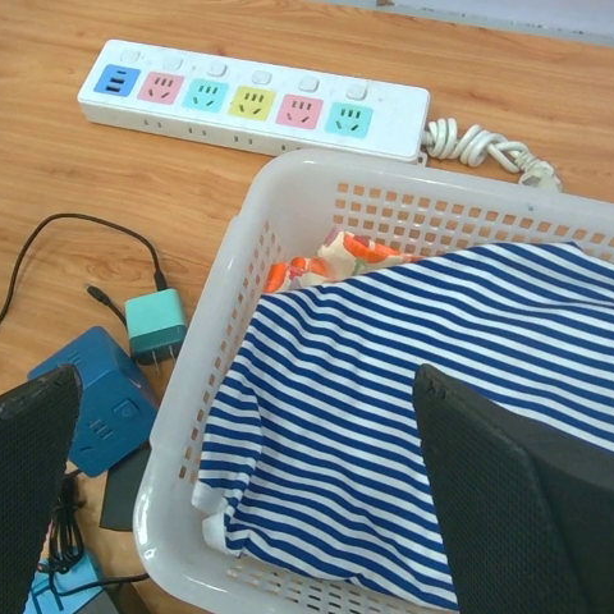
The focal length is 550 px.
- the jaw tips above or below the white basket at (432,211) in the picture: below
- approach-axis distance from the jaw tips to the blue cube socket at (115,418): 80mm
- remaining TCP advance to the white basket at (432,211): 188mm
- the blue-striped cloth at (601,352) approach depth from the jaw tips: 107mm
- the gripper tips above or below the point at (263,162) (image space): below
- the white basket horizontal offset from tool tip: 110mm to the right
